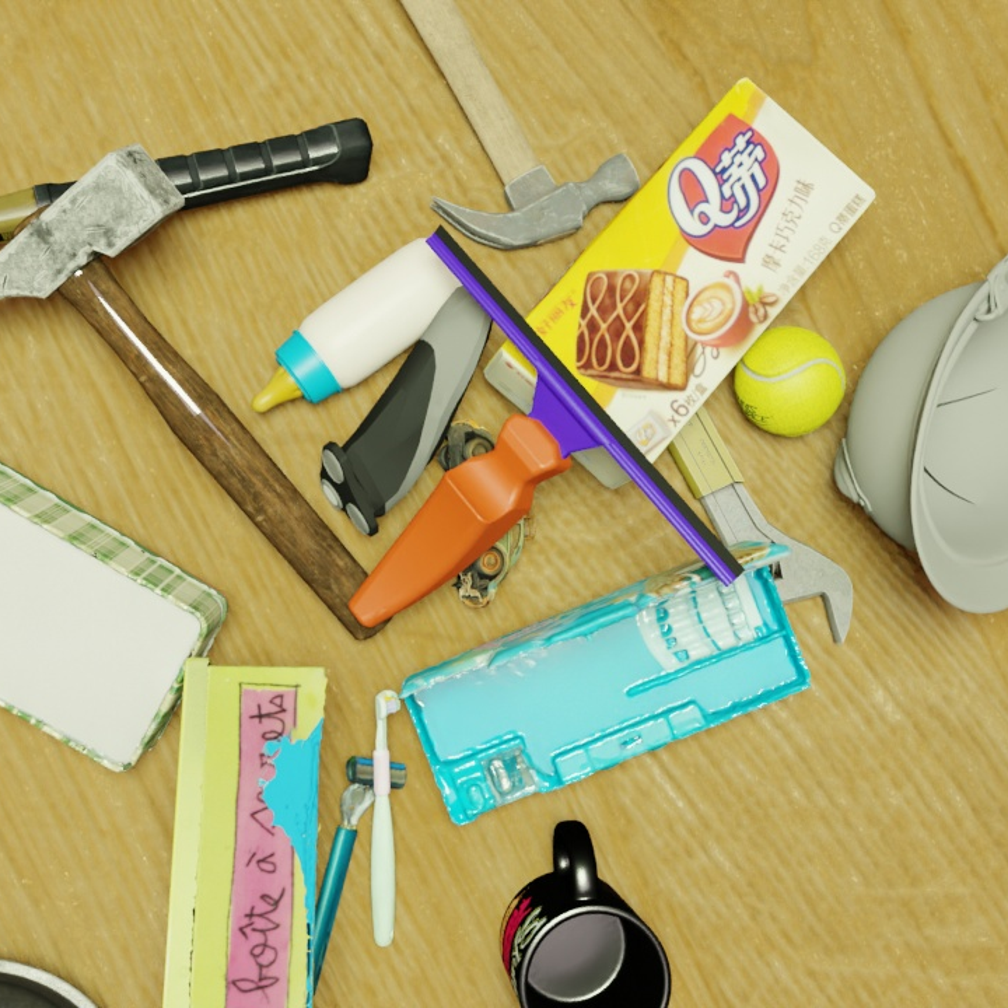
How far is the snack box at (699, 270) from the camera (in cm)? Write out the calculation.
Opposite edges: (816, 138), (590, 392)
Real size parallel to the image plane: about 20.1 cm
Apparent size = sqrt((816 - 590)^2 + (392 - 138)^2) = 340 px
Focal length: about 1280 px
Depth = focal length * real size / apparent size = 1280 * 20.1 / 340 = 75.7 cm
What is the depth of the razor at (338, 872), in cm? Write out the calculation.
Opposite edges: (362, 757), (310, 999)
Real size parallel to the image plane: about 14.5 cm
Apparent size = sqrt((362 - 310)^2 + (999 - 757)^2) = 248 px
Depth = focal length * real size / apparent size = 1280 * 14.5 / 248 = 74.8 cm
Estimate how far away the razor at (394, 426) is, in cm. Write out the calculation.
Opposite edges: (490, 321), (334, 507)
Real size parallel to the image plane: about 14.2 cm
Apparent size = sqrt((490 - 334)^2 + (507 - 321)^2) = 243 px
Depth = focal length * real size / apparent size = 1280 * 14.2 / 243 = 74.8 cm
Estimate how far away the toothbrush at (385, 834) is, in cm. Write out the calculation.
Opposite edges: (385, 690), (382, 947)
Real size parallel to the image plane: about 14.9 cm
Apparent size = sqrt((385 - 382)^2 + (947 - 690)^2) = 257 px
Depth = focal length * real size / apparent size = 1280 * 14.9 / 257 = 74.2 cm
